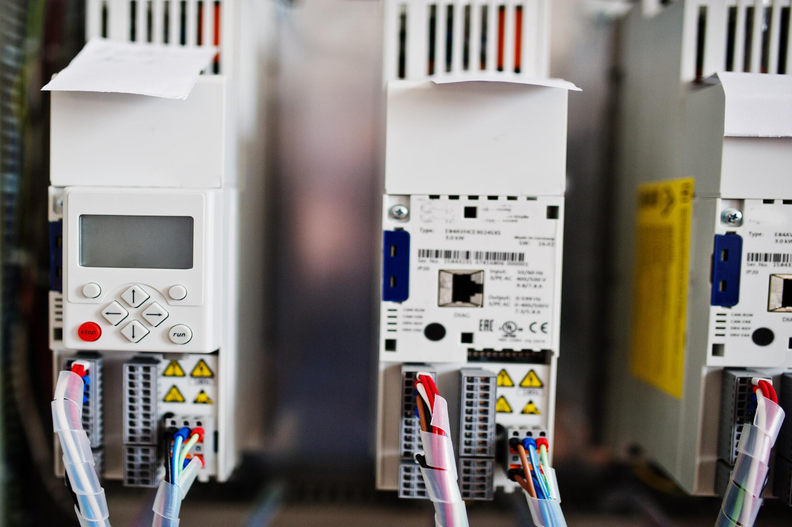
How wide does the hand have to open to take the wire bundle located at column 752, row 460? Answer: ~1.2cm
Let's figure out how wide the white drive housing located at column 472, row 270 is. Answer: ~6.8cm
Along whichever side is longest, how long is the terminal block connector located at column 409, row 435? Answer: ~5.1cm
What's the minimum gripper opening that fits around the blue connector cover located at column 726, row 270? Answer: ~1.1cm
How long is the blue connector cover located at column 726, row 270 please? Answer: ~2.8cm
